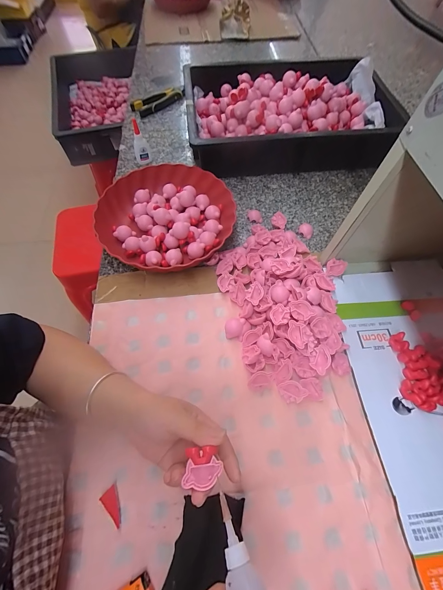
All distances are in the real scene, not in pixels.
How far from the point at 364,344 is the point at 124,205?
469 millimetres

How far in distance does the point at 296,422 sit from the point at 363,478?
0.094 meters

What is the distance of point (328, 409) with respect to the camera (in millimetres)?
332

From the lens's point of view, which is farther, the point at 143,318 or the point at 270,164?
the point at 270,164

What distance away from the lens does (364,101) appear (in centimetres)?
54.2

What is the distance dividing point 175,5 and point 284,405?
4.462 feet

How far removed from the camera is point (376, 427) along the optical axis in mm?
317

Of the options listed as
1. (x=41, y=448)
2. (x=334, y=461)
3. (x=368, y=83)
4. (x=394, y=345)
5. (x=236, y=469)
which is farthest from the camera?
(x=368, y=83)

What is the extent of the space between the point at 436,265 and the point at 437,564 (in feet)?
1.285

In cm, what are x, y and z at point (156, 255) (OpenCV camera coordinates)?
(-10.9, -6.6, 41.8)

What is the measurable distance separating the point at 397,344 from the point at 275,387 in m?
0.186

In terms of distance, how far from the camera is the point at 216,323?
38.8 cm

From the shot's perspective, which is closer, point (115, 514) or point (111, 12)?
point (115, 514)

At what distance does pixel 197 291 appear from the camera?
414mm

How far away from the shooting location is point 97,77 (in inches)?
42.07

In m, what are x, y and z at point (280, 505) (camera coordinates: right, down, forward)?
(0.068, 0.243, 0.288)

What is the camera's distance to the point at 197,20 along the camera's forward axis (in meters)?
0.853

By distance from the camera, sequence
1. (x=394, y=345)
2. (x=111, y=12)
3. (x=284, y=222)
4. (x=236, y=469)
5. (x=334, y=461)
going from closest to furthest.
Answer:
(x=236, y=469) → (x=334, y=461) → (x=394, y=345) → (x=284, y=222) → (x=111, y=12)

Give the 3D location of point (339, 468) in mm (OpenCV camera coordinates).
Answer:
(143, 211, 303)

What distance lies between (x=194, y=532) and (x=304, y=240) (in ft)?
1.479

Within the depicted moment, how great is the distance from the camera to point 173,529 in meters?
0.279

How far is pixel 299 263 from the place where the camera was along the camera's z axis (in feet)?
1.286

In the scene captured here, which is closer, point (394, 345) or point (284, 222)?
point (394, 345)
